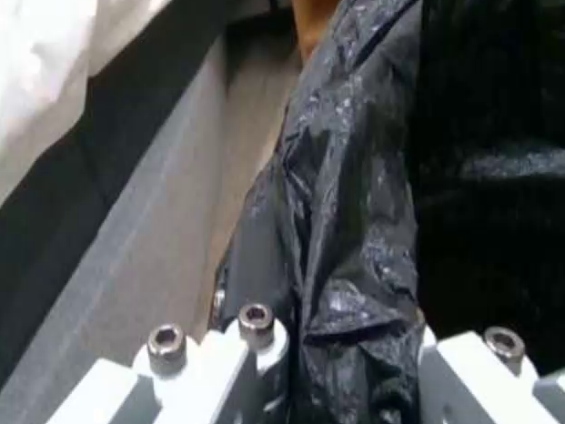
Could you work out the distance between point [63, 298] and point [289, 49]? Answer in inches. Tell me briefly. Roughly 36.8 inches.
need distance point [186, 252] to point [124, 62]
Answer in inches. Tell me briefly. Somewhere around 7.6 inches.
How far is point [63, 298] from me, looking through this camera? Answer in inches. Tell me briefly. About 15.4 inches.
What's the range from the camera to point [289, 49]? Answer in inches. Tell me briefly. That's 47.7 inches.
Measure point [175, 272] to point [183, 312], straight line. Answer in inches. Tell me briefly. 1.7 inches
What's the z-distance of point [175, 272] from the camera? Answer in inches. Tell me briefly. About 21.4 inches from the camera.
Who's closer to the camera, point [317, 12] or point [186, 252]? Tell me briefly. Should be point [186, 252].
